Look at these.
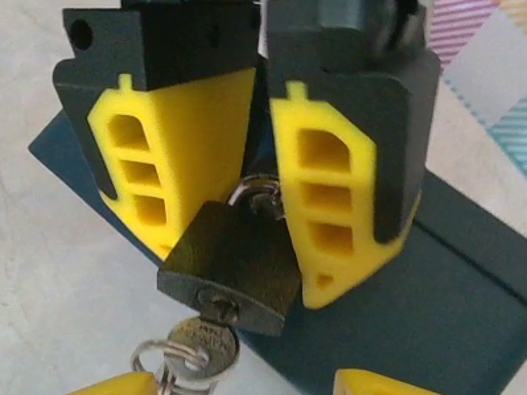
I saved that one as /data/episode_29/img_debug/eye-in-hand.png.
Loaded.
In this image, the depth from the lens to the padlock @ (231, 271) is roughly 4.6 inches.
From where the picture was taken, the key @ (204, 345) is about 4.4 inches away.
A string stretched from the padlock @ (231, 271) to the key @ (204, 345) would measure 0.7 inches.
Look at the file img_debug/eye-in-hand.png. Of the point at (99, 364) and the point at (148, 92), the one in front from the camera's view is the point at (148, 92).
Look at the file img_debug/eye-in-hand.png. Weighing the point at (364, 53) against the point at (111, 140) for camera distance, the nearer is the point at (364, 53).
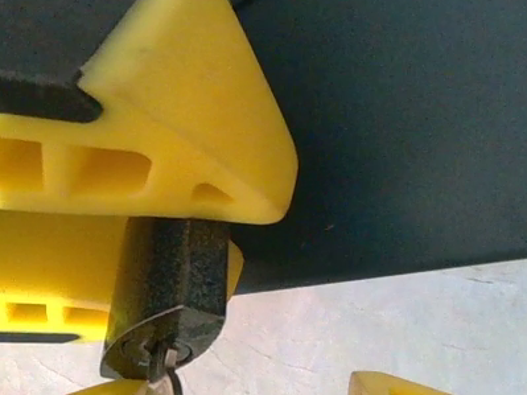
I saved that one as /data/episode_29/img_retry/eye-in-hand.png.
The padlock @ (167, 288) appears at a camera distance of 3.0 inches.
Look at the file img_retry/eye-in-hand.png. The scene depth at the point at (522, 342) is 7.2 inches.
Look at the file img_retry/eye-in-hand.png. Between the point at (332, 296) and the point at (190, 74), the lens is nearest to the point at (190, 74).
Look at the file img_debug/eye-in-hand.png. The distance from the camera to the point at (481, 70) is 21.8 inches.
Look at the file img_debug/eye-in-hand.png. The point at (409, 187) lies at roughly 4.0 inches from the camera.
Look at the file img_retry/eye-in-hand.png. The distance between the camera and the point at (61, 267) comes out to 3.7 inches.
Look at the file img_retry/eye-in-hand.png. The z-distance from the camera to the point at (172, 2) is 2.6 inches.
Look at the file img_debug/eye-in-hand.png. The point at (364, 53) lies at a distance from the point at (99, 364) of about 8.3 inches.
